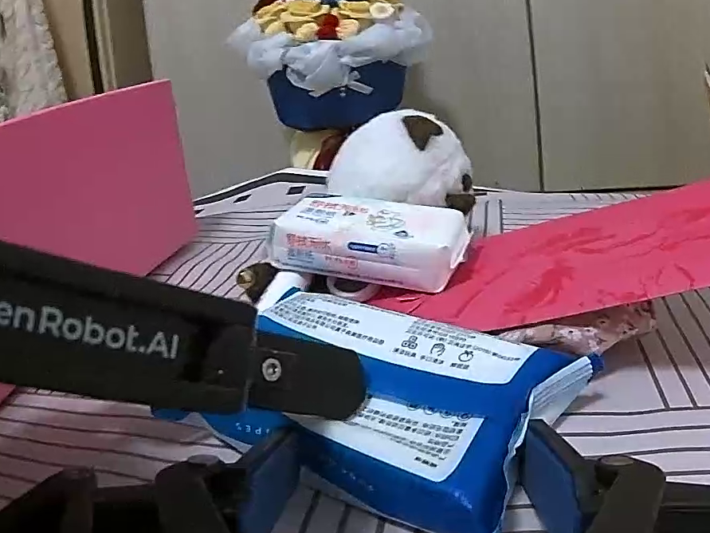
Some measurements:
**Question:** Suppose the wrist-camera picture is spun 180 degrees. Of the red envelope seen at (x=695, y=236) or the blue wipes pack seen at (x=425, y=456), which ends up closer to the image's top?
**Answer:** the blue wipes pack

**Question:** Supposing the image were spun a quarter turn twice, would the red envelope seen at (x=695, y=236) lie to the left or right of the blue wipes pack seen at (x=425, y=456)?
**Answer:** left

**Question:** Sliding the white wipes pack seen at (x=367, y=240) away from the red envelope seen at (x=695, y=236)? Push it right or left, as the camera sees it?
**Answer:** left

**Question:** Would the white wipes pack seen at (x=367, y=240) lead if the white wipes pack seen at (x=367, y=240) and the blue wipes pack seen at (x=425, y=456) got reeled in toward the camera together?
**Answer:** no

